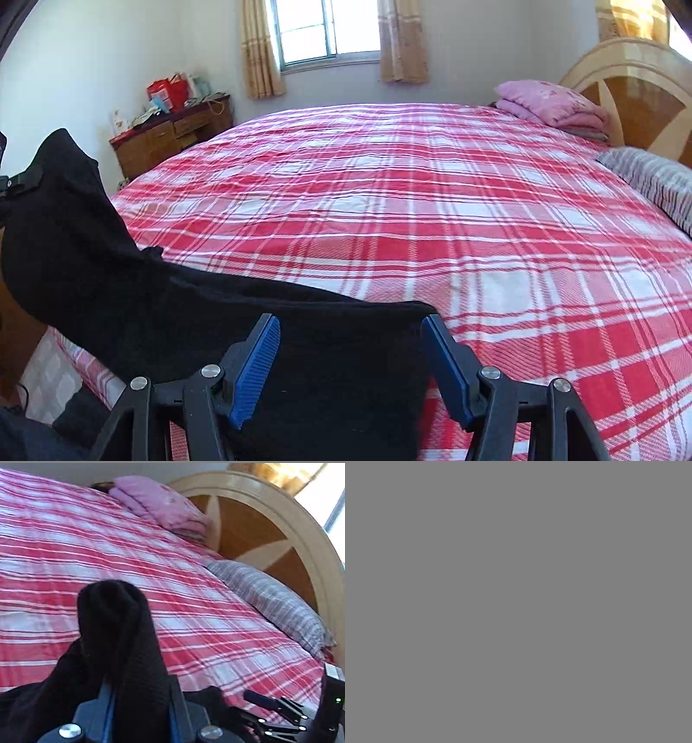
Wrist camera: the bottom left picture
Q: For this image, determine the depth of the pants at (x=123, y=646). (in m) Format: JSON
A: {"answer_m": 0.114}
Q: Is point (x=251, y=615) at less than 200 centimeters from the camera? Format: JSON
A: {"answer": true}
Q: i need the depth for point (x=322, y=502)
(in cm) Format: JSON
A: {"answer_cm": 126.3}
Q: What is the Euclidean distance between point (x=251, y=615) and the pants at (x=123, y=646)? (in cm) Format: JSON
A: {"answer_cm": 88.1}
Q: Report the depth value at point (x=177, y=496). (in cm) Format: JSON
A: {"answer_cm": 149.7}
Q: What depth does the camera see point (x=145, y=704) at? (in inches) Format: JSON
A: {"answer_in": 4.0}
